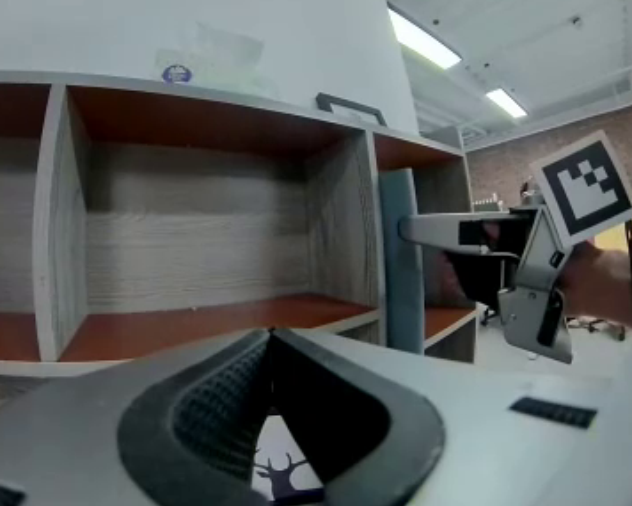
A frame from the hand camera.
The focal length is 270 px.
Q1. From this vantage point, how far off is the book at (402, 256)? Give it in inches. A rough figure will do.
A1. Its depth is about 12 inches.

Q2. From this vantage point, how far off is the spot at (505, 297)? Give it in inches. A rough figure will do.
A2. Its depth is about 9 inches.

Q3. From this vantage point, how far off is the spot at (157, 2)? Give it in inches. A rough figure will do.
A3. Its depth is about 9 inches.

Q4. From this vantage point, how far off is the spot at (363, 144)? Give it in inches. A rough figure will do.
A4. Its depth is about 12 inches.

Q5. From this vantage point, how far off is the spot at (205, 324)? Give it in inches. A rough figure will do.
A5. Its depth is about 10 inches.

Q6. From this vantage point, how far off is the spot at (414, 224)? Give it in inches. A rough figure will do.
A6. Its depth is about 10 inches.

